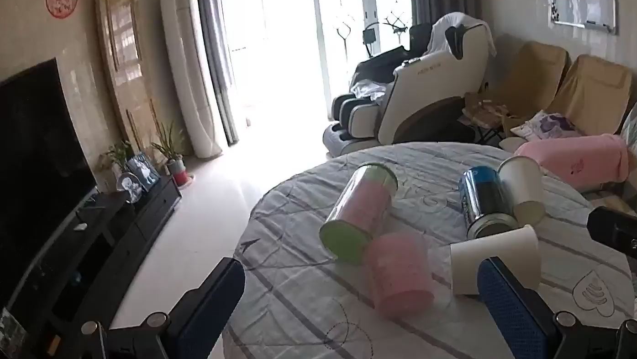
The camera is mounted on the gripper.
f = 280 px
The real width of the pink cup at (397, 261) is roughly 2.1 inches.
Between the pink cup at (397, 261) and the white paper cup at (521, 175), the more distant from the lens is the white paper cup.
